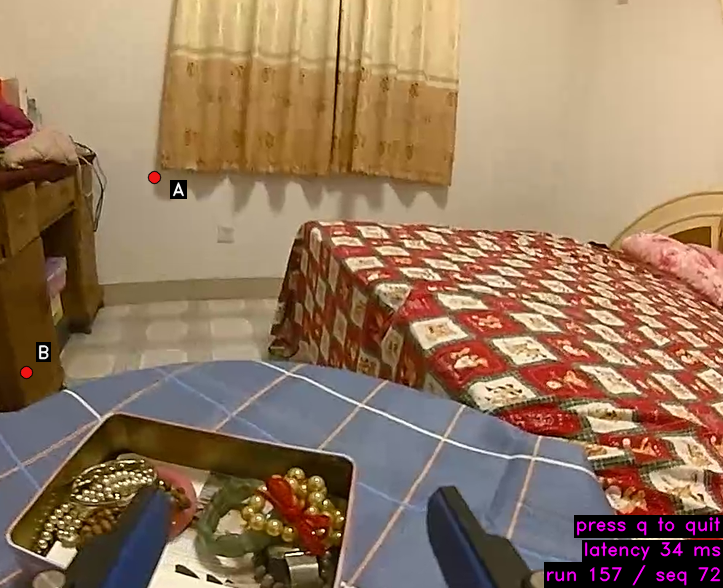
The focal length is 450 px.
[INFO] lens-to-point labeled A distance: 1969 millimeters
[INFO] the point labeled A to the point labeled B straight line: 1266 millimeters
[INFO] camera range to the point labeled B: 982 millimeters
